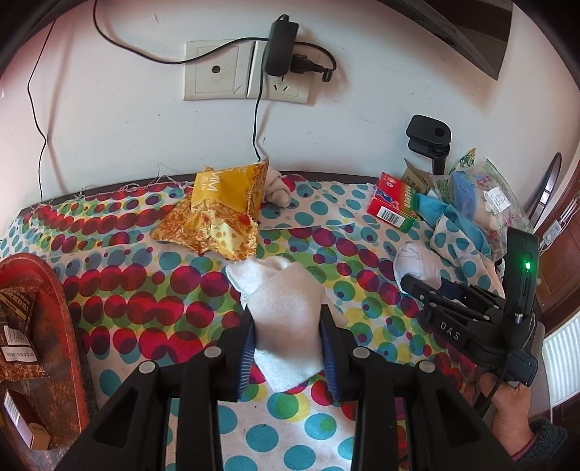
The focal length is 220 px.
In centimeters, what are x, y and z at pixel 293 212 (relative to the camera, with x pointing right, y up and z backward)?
(1.0, 4.9, -28.6)

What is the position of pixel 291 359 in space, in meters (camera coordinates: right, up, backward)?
(0.002, -0.053, -0.098)

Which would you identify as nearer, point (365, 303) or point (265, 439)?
point (265, 439)

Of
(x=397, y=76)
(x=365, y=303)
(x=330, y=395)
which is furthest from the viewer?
(x=397, y=76)

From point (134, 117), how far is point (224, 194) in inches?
7.98

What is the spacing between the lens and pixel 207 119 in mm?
255

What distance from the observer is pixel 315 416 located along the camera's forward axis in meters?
0.135

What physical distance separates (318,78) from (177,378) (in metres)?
0.346

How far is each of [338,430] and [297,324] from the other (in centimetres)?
11.4

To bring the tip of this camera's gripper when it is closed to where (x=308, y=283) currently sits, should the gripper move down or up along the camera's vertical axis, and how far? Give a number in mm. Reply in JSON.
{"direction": "up", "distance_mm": 18}

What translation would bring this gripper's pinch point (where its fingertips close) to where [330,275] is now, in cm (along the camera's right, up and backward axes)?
(4.7, 0.7, -10.3)

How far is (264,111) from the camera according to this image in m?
0.268

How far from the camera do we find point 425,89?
0.850ft

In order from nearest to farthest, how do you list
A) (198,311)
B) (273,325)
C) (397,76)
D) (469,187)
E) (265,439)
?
(273,325) < (265,439) < (198,311) < (397,76) < (469,187)

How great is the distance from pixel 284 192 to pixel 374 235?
13.1 cm

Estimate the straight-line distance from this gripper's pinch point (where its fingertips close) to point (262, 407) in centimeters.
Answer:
9.0

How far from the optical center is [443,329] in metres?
0.137

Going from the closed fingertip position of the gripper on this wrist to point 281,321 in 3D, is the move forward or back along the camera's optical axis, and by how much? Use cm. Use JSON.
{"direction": "back", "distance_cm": 3.0}

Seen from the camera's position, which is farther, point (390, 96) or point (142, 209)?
point (390, 96)

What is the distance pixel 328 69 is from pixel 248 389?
1.172ft

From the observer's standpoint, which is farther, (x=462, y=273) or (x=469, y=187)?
(x=469, y=187)

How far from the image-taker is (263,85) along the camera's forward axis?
0.230 meters

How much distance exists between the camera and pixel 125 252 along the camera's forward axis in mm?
202

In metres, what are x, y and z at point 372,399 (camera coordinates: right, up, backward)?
(0.026, -0.044, -0.052)

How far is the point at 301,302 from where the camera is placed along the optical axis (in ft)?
0.338

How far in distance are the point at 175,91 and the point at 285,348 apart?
0.310 meters

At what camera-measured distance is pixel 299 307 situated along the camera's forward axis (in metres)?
0.102
